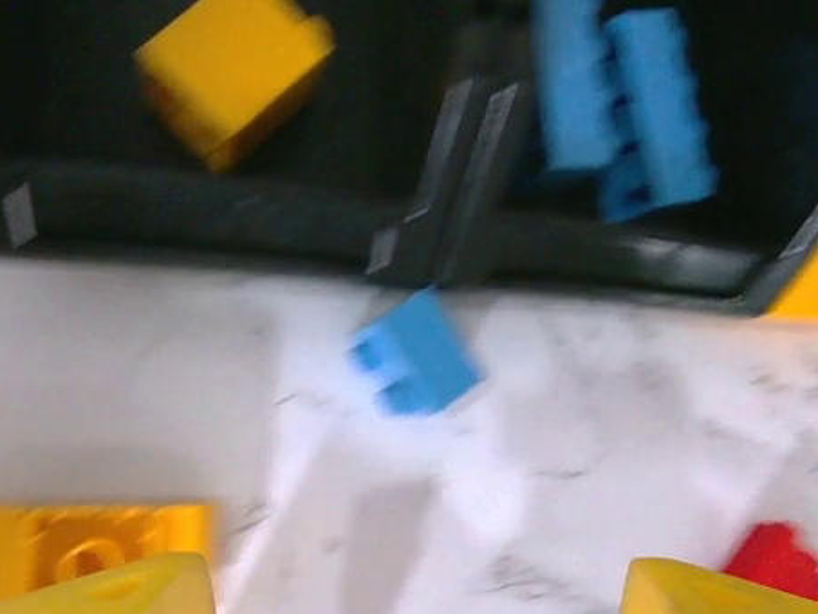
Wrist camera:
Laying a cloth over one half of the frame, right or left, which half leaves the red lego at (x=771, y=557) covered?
Right.
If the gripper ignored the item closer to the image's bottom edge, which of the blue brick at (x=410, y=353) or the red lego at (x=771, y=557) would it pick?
The blue brick.
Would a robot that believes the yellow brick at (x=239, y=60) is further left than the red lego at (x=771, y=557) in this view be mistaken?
No.
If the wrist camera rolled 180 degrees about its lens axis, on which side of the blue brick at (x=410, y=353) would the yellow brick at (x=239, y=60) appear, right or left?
Right.
